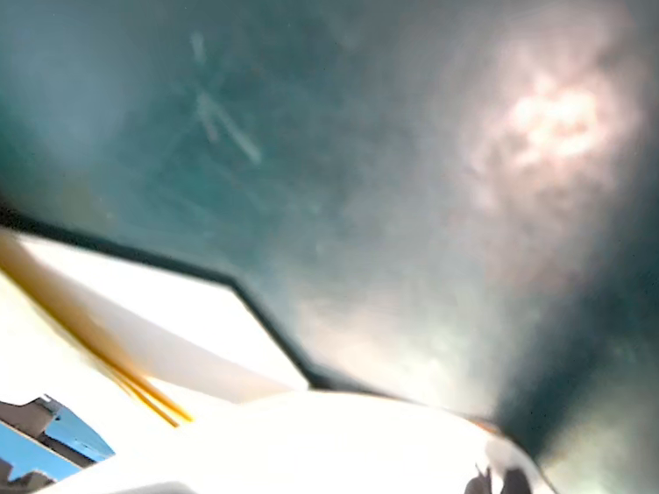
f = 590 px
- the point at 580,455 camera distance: 0.07 meters
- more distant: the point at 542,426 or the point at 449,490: the point at 449,490
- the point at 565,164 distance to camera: 0.04 meters
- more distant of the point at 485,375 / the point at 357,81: the point at 485,375
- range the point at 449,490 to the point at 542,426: 0.04 meters
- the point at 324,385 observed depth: 0.10 meters
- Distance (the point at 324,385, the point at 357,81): 0.07 meters
